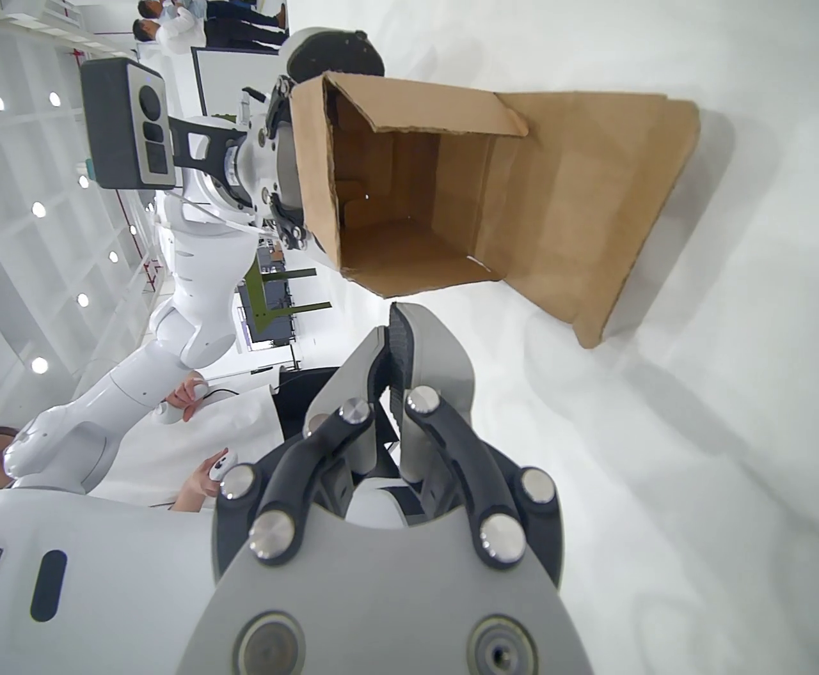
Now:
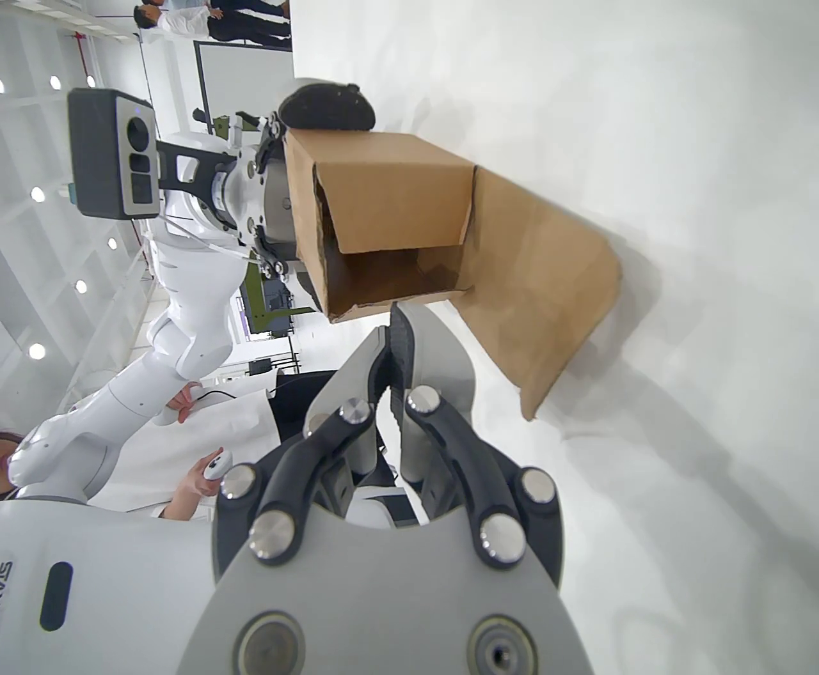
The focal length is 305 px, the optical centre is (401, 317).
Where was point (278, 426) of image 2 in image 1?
[281, 422]
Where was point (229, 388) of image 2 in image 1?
[233, 385]
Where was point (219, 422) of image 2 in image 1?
[221, 420]
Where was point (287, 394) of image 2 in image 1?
[291, 390]
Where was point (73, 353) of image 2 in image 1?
[76, 366]
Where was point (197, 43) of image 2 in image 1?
[194, 49]
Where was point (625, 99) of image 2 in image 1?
out of view
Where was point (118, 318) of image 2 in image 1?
[119, 330]
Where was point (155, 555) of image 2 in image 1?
[154, 545]
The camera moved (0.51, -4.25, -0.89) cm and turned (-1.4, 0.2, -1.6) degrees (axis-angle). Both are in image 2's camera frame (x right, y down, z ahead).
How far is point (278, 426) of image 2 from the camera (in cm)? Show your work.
In image 1: (281, 422)
Lens distortion: small
With the camera's turn undone = (281, 422) rotated by (1.4, -0.2, 1.6) degrees = (278, 411)
Shift in y = 411 - 426 = -15 px
Pixels from centre = 411 - 317 = 94 px
Depth = (focal length * move down - pixels from centre * move ahead) / shift = (305 * (-4.25) - 94 * (-0.89)) / (-15) = (-1296.25 - (-83.66)) / (-15) = -1212.59 / (-15) = 80.8 cm
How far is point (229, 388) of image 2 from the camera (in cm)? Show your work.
In image 1: (233, 385)
Lens distortion: small
With the camera's turn undone = (233, 385) rotated by (1.4, -0.2, 1.6) degrees = (231, 373)
Shift in y = 373 - 388 = -15 px
Pixels from centre = 373 - 317 = 56 px
Depth = (focal length * move down - pixels from centre * move ahead) / shift = (305 * (-4.25) - 56 * (-0.89)) / (-15) = (-1296.25 - (-49.84)) / (-15) = -1246.41 / (-15) = 83.1 cm
